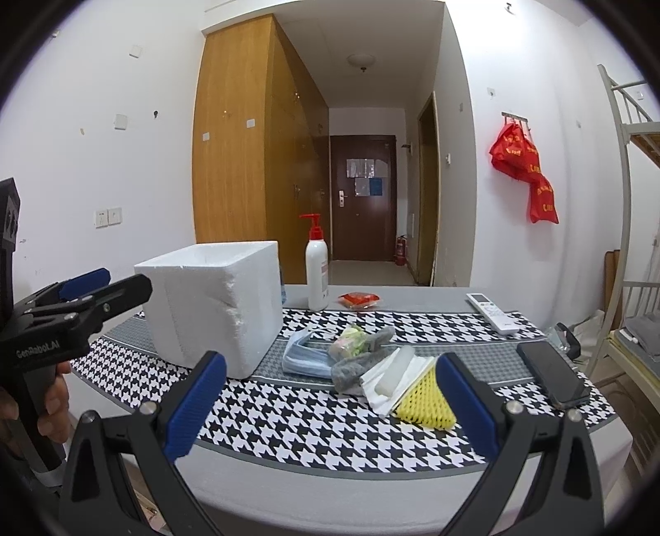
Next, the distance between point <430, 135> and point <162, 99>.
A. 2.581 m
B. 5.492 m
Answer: A. 2.581 m
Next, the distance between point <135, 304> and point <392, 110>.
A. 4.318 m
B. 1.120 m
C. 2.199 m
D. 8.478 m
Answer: A. 4.318 m
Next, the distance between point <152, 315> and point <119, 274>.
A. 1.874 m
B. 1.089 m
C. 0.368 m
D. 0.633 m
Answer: B. 1.089 m
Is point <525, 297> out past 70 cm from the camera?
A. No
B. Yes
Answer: B. Yes
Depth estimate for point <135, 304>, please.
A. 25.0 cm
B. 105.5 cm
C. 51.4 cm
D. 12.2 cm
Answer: D. 12.2 cm
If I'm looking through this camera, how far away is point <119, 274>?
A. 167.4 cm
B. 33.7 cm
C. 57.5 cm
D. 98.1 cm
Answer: D. 98.1 cm
